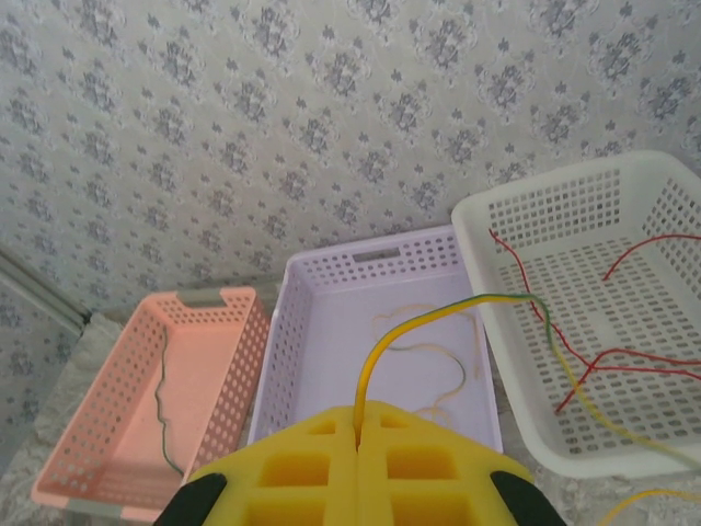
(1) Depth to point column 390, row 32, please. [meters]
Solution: ~0.444 meters
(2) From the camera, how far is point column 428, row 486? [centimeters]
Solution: ~6.0 centimeters
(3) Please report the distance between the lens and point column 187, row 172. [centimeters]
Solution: ~59.2 centimeters
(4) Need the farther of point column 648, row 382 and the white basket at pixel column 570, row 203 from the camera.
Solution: the white basket at pixel column 570, row 203
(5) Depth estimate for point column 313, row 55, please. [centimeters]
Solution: ~46.6 centimeters
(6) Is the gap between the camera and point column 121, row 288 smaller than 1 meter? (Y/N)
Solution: Y
